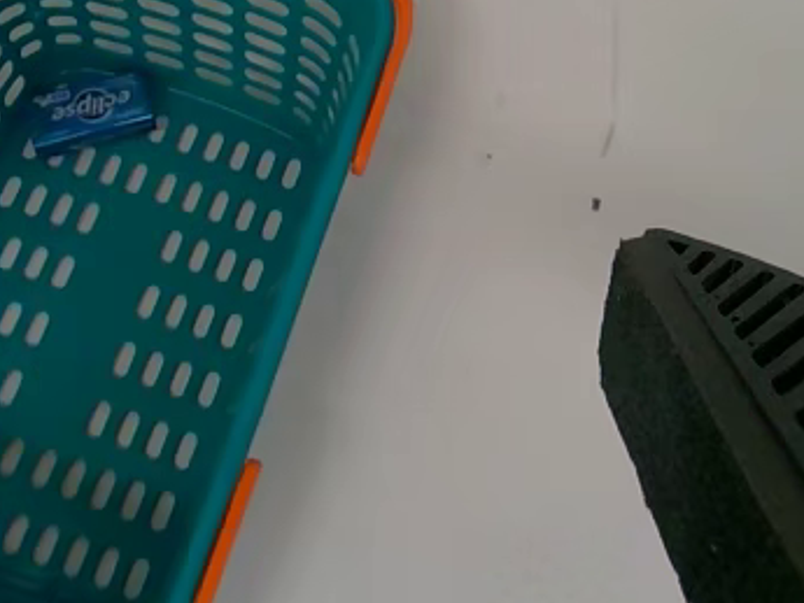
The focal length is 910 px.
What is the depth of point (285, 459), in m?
0.398
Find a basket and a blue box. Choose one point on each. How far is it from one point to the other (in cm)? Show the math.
Basket: at (374, 64), depth ≈ 40.0 cm
Blue box: at (92, 112), depth ≈ 58.1 cm
Offset across the image ≈ 17.3 cm
Depth offset = 58.1 - 40.0 = 18.1 cm
Straight-line distance = sqrt(offset across the image^2 + depth offset^2) = sqrt(17.3^2 + 18.1^2) = 25.0 cm
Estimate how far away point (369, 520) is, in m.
0.390
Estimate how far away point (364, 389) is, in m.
0.411
